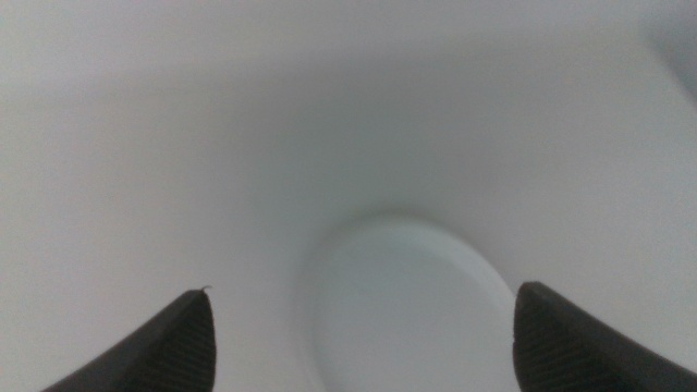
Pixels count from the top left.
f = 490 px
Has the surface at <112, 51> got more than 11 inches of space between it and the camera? Yep.
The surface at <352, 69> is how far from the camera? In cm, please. Looks like 57.6 centimetres.
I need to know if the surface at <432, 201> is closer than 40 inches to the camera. Yep.
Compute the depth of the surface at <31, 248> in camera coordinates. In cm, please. Somewhere near 39.1 centimetres.
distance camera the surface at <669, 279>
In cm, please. Its depth is about 50.4 centimetres.
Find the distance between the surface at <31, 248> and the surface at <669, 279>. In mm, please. Straight line: 589 millimetres.
